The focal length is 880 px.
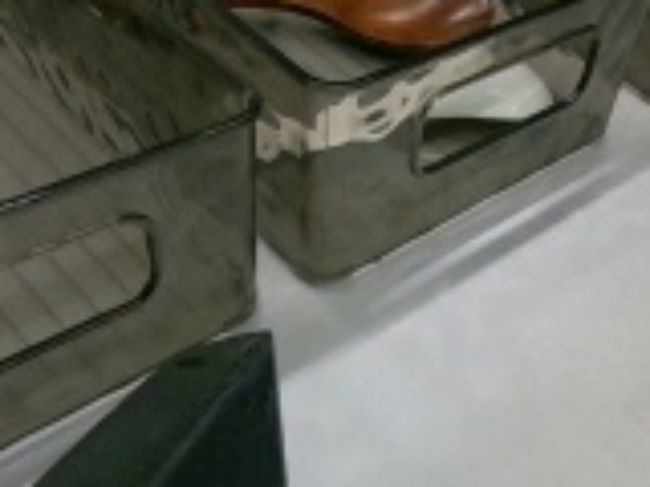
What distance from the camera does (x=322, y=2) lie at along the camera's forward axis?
1.235ft

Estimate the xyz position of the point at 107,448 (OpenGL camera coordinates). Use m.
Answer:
(-0.018, -0.018, -0.080)

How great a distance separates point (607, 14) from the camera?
288 mm

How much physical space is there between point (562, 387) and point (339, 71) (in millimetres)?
168

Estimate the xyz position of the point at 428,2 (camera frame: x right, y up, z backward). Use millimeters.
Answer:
(44, 99, -373)

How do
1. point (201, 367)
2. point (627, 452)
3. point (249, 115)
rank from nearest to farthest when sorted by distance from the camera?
point (201, 367) → point (249, 115) → point (627, 452)

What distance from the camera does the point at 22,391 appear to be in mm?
231

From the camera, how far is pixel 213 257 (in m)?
0.247

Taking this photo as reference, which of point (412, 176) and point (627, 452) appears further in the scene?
point (412, 176)

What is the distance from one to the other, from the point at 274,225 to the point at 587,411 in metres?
0.113

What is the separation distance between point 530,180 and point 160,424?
0.264m

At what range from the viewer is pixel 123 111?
0.982 ft

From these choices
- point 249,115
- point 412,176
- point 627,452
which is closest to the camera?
point 249,115

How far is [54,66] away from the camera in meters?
0.332

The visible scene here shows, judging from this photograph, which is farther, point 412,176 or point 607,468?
point 412,176

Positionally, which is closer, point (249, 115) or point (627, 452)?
point (249, 115)

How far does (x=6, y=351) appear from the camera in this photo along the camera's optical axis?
263mm

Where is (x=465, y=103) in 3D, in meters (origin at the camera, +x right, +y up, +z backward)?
(0.053, 0.052, -0.332)

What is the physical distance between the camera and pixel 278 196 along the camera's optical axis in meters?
0.275

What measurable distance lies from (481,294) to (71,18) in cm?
15.5

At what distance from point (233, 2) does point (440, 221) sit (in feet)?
0.456

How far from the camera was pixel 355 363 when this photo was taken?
10.45 inches
